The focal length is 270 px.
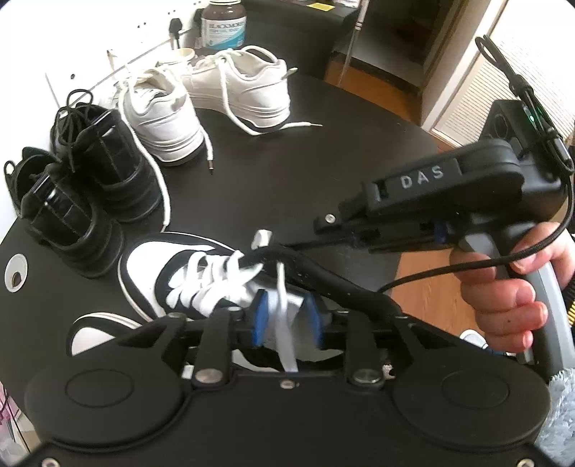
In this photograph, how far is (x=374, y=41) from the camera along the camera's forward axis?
2317 millimetres

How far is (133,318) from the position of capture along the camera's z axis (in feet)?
0.851

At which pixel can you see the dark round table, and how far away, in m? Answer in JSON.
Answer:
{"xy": [323, 161], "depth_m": 0.408}

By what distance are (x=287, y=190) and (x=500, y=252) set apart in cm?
29.4

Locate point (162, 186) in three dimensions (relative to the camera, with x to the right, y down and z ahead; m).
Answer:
(-0.168, -0.063, 0.329)

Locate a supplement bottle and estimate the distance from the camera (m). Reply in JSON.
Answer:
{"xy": [222, 25], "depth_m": 0.440}

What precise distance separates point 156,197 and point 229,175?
0.107m

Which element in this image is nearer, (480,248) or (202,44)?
(480,248)

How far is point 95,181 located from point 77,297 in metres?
0.147

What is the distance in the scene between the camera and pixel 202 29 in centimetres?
45.6

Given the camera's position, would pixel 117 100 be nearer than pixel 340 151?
Yes

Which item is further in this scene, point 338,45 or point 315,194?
point 338,45

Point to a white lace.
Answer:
(284, 294)

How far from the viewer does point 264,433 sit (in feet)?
0.138

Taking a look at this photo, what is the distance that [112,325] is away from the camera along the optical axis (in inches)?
7.74

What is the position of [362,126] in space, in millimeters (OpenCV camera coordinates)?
(140, -202, 468)

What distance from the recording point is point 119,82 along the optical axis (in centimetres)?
29.0

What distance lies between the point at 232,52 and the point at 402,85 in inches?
93.75

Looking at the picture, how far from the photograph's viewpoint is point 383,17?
2.198 meters

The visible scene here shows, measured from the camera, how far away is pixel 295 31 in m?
0.479
